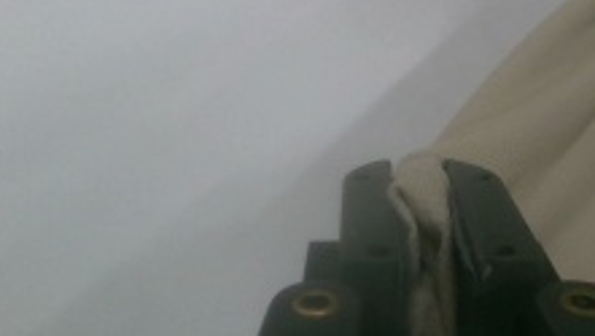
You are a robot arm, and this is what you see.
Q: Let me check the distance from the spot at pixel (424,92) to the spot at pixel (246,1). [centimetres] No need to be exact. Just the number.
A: 7
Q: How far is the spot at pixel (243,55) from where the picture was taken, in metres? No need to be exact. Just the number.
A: 0.19
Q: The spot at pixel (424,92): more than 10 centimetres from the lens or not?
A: Yes
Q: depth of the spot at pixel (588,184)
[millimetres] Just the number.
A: 165
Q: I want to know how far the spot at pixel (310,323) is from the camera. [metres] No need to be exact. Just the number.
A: 0.07
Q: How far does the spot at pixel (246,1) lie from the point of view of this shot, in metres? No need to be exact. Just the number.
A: 0.21
